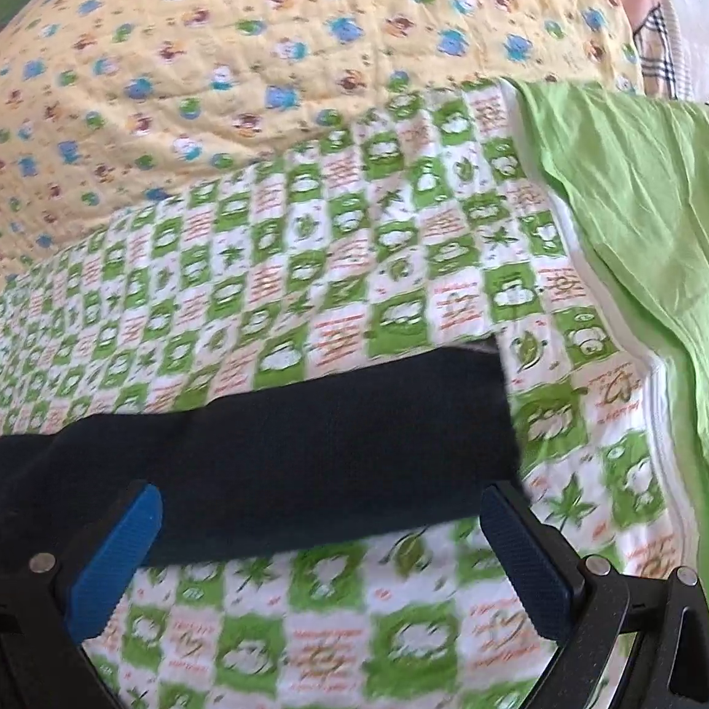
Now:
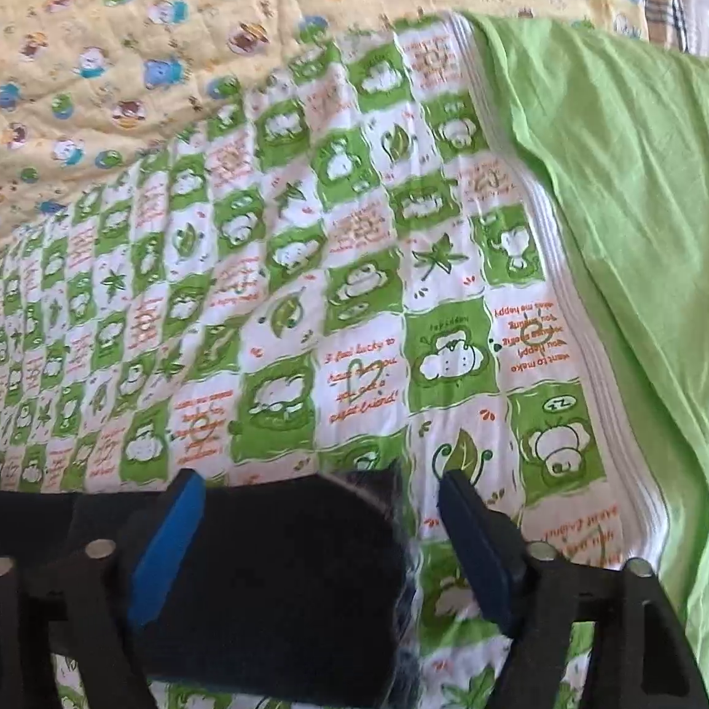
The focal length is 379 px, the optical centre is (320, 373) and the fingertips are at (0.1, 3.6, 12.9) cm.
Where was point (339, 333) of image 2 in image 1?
[441, 278]
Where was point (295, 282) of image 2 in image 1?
[401, 253]
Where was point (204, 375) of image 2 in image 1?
[340, 305]
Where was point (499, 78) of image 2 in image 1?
[533, 128]
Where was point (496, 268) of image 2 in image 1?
[536, 246]
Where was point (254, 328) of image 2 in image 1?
[377, 277]
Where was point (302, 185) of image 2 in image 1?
[401, 192]
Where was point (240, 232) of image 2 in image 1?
[349, 223]
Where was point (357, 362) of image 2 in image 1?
[454, 294]
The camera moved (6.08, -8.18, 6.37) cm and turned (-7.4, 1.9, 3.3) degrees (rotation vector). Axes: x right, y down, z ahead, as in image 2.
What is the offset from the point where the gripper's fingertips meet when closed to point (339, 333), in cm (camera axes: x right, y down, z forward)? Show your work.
In image 1: (441, 278)
Lens distortion: small
Corrected for the turn = (441, 278) rotated by (7.4, -1.9, -3.3) degrees = (425, 218)
Disparity in y = 218 − 333 = -115 px
Pixels from centre = 218 − 373 = -155 px
Depth = (focal length × move down − pixels from centre × move ahead) ÷ disparity = (379 × (-8.18) − (-155) × 6.37) ÷ (-115) = (-3100.22 − (-987.35)) ÷ (-115) = -2112.87 ÷ (-115) = 18.4 cm
Right of the camera = (x − centre x) × depth ÷ focal length = (339 − 320) × 18.4 ÷ 379 = 0.9 cm
Down from the camera = (y − centre y) × depth ÷ focal length = (333 − 373) × 18.4 ÷ 379 = -1.9 cm
From the fingertips = (right, down, depth) − fingertips = (0.9, -1.9, 18.4) − (0.1, 3.6, 12.9) = (0.8, -5.5, 5.5) cm
If I closed now, would that point be between the fingertips? no
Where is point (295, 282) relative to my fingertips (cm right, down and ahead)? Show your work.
In image 1: (401, 253)
Lens distortion: too large to triangulate
Depth by eye ≈ 20.0 cm
Right of the camera = (x − centre x) × depth ÷ focal length = (295 − 320) × 20.0 ÷ 379 = -1.3 cm
Down from the camera = (y − centre y) × depth ÷ focal length = (282 − 373) × 20.0 ÷ 379 = -4.8 cm
From the fingertips = (right, down, depth) − fingertips = (-1.3, -4.8, 20.0) − (0.1, 3.6, 12.9) = (-1.4, -8.4, 7.1) cm
If I closed now, would that point be between the fingertips? no
